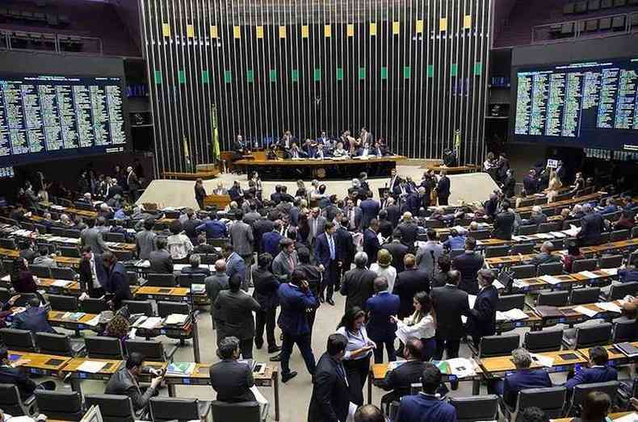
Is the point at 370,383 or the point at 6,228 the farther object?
the point at 6,228

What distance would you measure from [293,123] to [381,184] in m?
5.99

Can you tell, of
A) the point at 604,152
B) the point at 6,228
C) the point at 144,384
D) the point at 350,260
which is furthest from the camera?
the point at 604,152

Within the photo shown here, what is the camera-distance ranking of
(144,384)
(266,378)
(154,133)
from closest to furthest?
(266,378), (144,384), (154,133)

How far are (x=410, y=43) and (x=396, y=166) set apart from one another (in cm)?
478

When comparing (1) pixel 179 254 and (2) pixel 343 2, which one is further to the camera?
(2) pixel 343 2

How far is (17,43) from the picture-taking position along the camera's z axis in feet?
47.7

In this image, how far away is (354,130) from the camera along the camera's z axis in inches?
824

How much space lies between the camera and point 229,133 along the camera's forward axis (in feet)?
66.6

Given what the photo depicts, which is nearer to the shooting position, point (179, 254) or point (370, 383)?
point (370, 383)

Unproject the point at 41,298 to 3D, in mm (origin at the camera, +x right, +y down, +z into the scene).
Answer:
(-4136, 1300, 7543)

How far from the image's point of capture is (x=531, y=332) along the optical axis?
549cm

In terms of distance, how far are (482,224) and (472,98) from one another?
9.70m

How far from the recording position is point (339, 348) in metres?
3.91

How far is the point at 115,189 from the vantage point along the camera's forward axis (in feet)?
47.7

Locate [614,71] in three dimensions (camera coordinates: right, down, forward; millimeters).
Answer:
(7634, -3614, 13086)

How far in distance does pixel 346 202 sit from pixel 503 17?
12.3 m

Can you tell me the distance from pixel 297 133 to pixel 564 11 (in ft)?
34.5

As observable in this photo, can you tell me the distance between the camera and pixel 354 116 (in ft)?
68.3

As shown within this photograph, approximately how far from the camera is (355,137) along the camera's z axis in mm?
21000

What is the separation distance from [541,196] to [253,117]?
38.1 ft

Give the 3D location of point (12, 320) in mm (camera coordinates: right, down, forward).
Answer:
(-3798, 1361, 6270)

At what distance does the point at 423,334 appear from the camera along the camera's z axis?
197 inches
